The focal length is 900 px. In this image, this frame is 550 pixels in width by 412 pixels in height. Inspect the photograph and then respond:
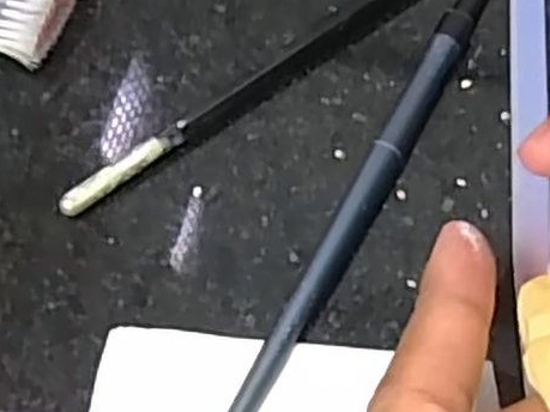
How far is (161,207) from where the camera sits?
229 mm

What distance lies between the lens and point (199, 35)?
0.824 feet

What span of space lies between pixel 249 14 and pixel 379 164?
63mm

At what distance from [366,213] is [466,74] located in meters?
0.050

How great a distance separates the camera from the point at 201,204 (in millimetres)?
228

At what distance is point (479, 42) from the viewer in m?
0.240

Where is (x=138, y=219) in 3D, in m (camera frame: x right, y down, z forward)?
(-0.033, 0.003, 0.228)

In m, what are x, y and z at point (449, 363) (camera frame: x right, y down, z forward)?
(0.029, 0.026, 0.146)

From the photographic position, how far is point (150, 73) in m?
0.247

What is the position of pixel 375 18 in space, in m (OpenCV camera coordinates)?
(0.028, -0.052, 0.249)

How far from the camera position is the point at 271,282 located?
21.7cm

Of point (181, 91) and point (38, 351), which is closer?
point (38, 351)

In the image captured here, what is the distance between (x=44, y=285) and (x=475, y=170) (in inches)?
4.31

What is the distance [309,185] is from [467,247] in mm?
69

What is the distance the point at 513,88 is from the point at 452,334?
102mm

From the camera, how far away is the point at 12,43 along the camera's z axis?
24.6 centimetres

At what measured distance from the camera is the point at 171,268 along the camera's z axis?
0.222 metres

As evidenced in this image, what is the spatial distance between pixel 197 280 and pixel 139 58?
68mm

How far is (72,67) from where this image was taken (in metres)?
0.251
